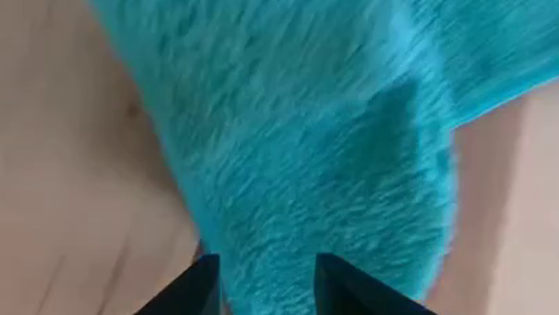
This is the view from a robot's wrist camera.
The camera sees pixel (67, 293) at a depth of 10.9 centimeters.
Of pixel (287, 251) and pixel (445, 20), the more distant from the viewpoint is pixel (445, 20).
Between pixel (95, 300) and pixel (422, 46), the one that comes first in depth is pixel (95, 300).
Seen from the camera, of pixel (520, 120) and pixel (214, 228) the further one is pixel (520, 120).
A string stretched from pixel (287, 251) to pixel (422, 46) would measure 8.3 centimeters.
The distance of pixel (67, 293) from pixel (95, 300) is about 0.7 centimeters.
